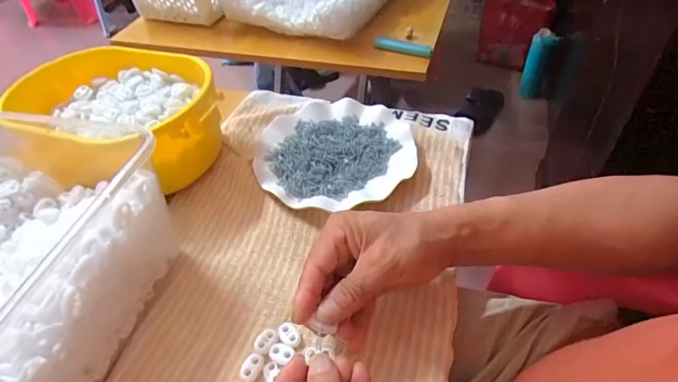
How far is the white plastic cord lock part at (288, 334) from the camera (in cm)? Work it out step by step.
Endpoints: (289, 322), (289, 346)
True span ≈ 2.0 cm
Span in the image = 346 - 322 = 24 px
Focal length ≈ 410 px
Depth = focal length * true span / span in the image = 410 * 2.0 / 24 = 34.2 cm
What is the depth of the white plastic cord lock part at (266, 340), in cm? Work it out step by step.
Endpoints: (275, 329), (255, 353)
True span ≈ 2.6 cm
Span in the image = sqrt((275 - 255)^2 + (353 - 329)^2) = 31 px
Depth = focal length * true span / span in the image = 410 * 2.6 / 31 = 34.4 cm
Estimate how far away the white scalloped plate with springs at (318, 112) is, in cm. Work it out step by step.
Endpoints: (253, 157), (417, 157)
True span ≈ 19.5 cm
Span in the image = 417 - 253 = 164 px
Depth = focal length * true span / span in the image = 410 * 19.5 / 164 = 48.8 cm
